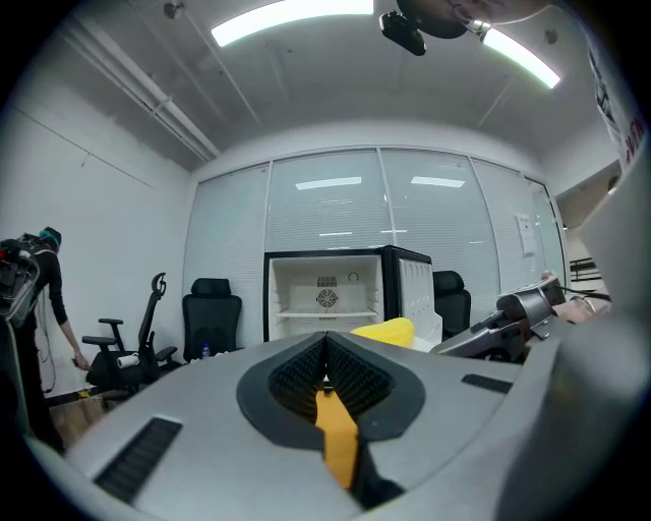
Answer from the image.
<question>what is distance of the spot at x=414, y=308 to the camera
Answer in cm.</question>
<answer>49.2 centimeters.</answer>
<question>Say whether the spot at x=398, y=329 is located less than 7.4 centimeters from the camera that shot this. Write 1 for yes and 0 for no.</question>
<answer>0</answer>
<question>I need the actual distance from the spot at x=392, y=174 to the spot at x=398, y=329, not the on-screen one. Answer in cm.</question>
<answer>143.3 centimeters.</answer>
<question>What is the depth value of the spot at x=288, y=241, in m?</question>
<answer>1.229 meters.</answer>
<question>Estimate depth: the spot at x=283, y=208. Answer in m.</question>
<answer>1.290 meters.</answer>
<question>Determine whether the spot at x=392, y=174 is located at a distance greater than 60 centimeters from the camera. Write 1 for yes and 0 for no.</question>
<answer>1</answer>
